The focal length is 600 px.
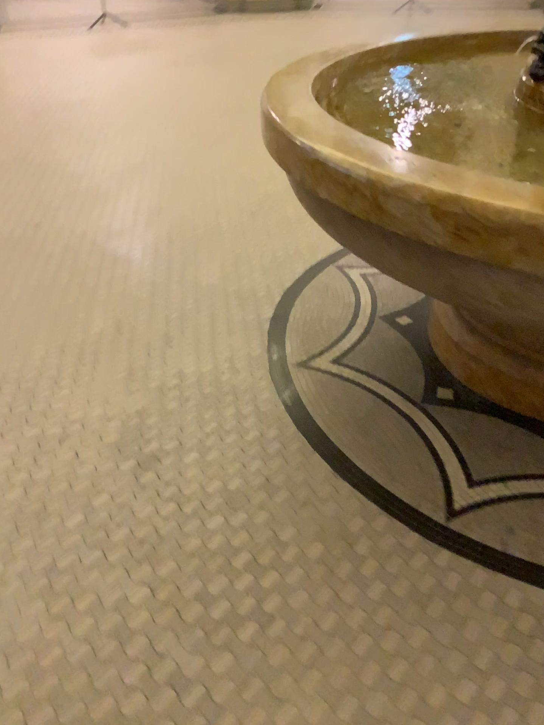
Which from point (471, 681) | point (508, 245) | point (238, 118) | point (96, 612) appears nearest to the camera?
point (508, 245)

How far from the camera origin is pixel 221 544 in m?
1.40

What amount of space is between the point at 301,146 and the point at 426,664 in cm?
105

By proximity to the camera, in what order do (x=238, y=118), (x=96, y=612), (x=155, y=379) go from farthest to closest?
1. (x=238, y=118)
2. (x=155, y=379)
3. (x=96, y=612)

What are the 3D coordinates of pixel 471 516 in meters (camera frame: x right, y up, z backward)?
(0.48, -0.37, -1.44)

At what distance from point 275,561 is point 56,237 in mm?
2050

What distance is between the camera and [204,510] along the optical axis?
148cm

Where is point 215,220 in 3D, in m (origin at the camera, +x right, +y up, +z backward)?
(-0.27, 0.69, -2.90)

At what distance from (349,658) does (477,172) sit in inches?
37.8

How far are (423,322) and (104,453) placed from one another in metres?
1.14

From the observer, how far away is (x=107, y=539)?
1416mm

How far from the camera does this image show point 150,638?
122 centimetres

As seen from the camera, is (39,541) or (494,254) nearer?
(494,254)

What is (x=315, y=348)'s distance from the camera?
78.9 inches

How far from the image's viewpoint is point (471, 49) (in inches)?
84.9

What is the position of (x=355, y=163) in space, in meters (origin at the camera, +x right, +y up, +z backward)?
(0.15, 0.37, -1.10)

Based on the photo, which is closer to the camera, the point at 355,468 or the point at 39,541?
the point at 39,541

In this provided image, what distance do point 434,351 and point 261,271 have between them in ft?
2.76

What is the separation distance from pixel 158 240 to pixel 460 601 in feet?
6.66

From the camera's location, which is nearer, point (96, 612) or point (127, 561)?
point (96, 612)

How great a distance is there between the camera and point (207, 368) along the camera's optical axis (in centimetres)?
194

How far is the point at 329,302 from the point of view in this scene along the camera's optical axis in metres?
2.24

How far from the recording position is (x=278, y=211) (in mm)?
2956
